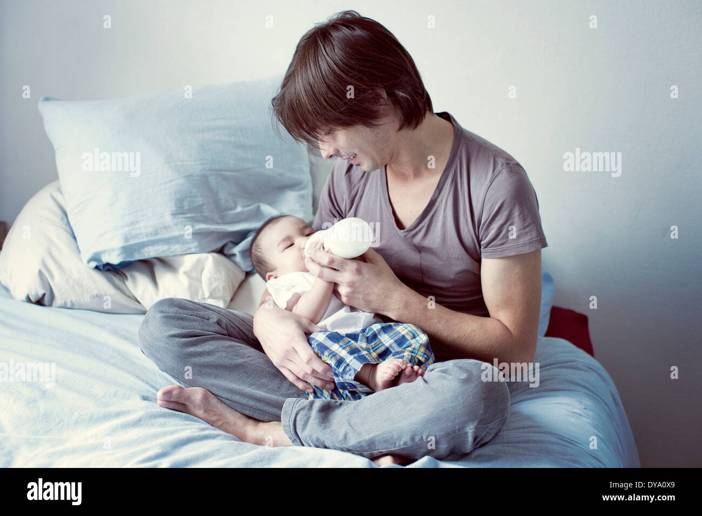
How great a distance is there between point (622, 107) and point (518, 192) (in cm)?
74

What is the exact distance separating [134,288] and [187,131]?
461 mm

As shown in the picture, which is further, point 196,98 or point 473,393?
point 196,98

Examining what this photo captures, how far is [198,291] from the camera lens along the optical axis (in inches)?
60.3

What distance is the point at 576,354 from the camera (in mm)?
1451

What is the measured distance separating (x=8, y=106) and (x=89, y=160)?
0.67 metres

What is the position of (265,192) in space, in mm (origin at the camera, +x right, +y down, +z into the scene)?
(-248, -190, 1714)

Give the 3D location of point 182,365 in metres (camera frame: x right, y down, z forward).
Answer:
(-0.34, 0.21, 1.17)

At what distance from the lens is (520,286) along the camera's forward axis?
1163mm

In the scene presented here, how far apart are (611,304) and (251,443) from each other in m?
1.24

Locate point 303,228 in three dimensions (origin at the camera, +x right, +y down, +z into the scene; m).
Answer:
(-0.12, -0.07, 1.46)

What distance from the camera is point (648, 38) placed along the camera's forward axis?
160 centimetres

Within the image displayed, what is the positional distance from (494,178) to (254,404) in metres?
0.65

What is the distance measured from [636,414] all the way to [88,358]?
5.20 ft

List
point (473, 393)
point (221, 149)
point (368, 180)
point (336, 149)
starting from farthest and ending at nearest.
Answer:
point (221, 149)
point (368, 180)
point (336, 149)
point (473, 393)

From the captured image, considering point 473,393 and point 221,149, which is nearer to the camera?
point 473,393

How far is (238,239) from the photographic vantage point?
5.43 feet

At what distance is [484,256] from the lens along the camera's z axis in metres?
1.17

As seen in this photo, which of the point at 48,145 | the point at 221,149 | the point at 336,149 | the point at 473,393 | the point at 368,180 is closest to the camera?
the point at 473,393

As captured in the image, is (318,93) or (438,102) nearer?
(318,93)

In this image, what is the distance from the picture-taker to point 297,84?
1104 millimetres

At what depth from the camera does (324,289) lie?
1.19 metres
